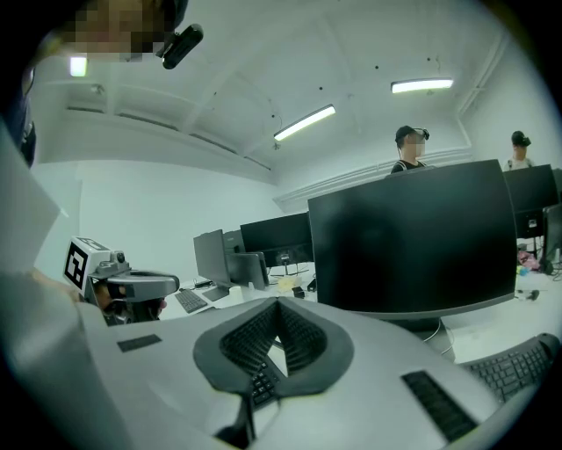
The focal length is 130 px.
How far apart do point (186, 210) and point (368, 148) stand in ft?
12.82

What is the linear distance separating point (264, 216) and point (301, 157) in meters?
1.97

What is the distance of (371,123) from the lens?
2.28 meters

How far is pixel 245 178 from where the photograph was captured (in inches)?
120.23

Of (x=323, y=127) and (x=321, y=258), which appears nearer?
(x=321, y=258)

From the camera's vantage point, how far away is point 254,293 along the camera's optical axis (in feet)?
2.56

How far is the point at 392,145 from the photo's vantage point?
7.072 feet

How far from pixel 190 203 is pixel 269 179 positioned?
2462 millimetres

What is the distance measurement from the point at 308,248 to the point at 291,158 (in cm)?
344.5

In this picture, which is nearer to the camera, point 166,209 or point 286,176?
point 166,209

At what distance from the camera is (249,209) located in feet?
9.62

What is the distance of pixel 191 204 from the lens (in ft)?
6.27

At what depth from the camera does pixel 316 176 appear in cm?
328.6

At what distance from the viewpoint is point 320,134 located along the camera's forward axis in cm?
282.0

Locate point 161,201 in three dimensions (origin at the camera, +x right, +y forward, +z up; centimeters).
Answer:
(-175.2, 152.4, 38.7)

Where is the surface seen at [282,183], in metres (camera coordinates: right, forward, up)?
(0.040, 3.888, 1.363)

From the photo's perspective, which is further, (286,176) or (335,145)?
(286,176)
